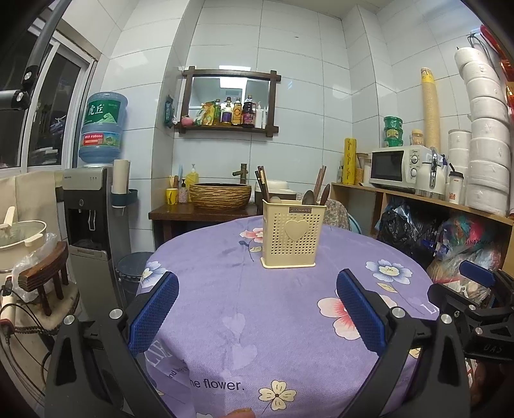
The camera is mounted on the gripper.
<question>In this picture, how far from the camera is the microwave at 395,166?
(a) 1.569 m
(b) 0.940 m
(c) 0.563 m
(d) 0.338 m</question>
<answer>(b)</answer>
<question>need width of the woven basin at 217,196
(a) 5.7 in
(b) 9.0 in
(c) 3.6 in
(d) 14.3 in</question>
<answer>(a)</answer>
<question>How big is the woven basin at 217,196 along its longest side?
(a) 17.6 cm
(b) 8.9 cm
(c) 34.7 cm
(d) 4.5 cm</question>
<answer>(c)</answer>
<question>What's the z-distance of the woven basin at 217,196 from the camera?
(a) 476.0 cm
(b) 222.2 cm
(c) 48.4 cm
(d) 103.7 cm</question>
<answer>(d)</answer>
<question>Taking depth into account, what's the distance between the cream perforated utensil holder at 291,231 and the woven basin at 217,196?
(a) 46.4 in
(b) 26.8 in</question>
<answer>(b)</answer>
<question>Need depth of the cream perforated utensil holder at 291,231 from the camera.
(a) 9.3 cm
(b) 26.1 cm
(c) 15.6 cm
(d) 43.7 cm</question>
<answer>(d)</answer>
